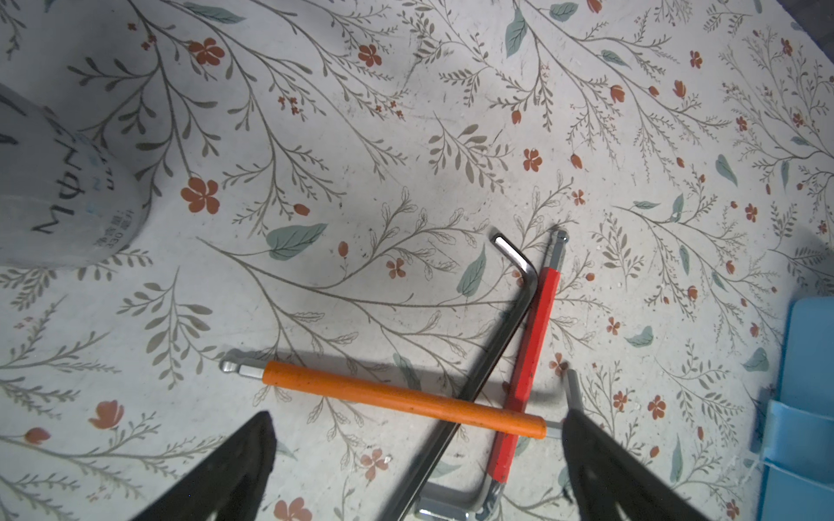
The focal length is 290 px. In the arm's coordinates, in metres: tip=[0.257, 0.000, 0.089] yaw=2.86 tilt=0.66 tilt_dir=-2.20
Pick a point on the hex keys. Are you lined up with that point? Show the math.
Hex keys: pixel (533, 344)
Spot straight below the gripper: (382, 379)
Gap right in the image: about 0.097 m
Gap up in the image: about 0.014 m
Image right, in the arm's axes = (cos(yaw), sin(yaw)) = (cos(2.86), sin(2.86)) = (-0.961, 0.278)
Image up, in the arm's axes = (-sin(yaw), cos(yaw)) = (-0.278, -0.961)
Move = gap right * image right + gap up * image up = 0.097 * (-0.961, 0.278) + 0.014 * (-0.278, -0.961) = (-0.097, 0.014) m
Target = tip + move = (0.257, 0.000) + (-0.097, 0.014) = (0.160, 0.014) m
Distance to move = sqrt((-0.097)^2 + 0.014^2) = 0.098 m
Lined up (within 0.02 m)? 0.098 >= 0.02, so no
